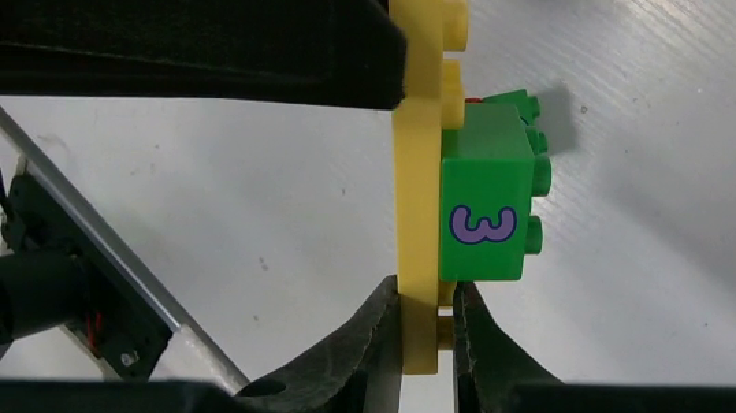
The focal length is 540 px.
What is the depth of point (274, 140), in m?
0.33
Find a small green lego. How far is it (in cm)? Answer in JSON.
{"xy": [494, 163], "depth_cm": 11.2}
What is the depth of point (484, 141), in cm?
11.8
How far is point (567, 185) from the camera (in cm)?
25.3
